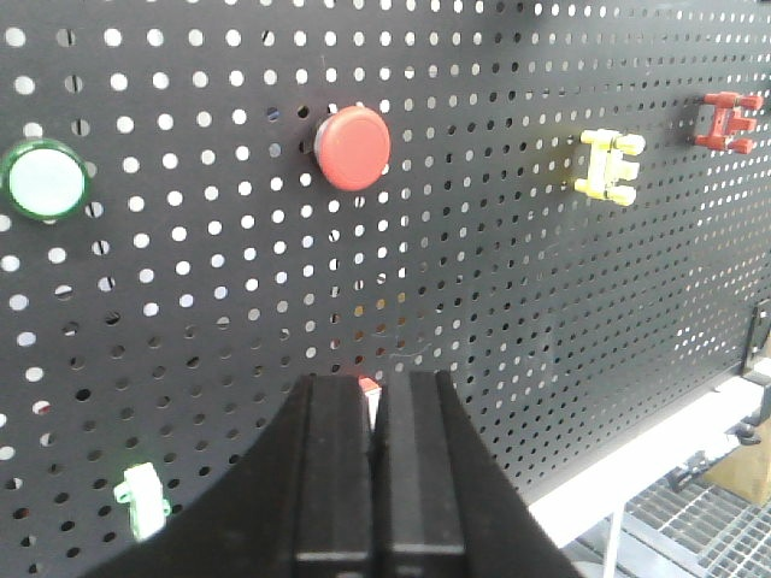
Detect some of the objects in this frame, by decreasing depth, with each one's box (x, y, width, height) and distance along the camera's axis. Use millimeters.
1. red plastic part: [695, 92, 69, 62], 475 mm
2. black pegboard: [0, 0, 771, 578], 385 mm
3. yellow plastic part: [575, 129, 71, 77], 377 mm
4. red and white object: [359, 376, 23, 53], 334 mm
5. red round disc: [314, 106, 76, 85], 268 mm
6. green round disc: [0, 138, 89, 82], 212 mm

